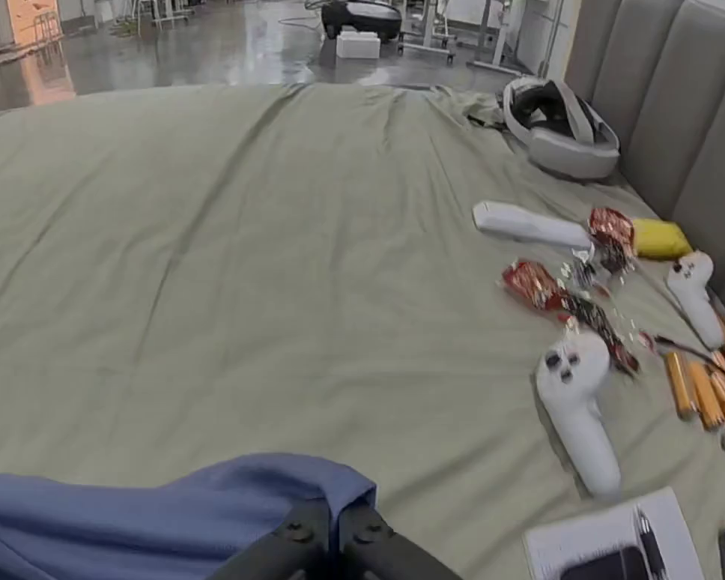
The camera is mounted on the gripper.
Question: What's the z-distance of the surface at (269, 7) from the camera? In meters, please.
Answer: 4.891 m

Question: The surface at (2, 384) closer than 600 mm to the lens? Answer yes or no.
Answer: yes

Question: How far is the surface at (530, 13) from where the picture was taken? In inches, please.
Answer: 122.2 in

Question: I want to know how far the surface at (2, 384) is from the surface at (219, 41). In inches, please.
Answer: 169.5 in

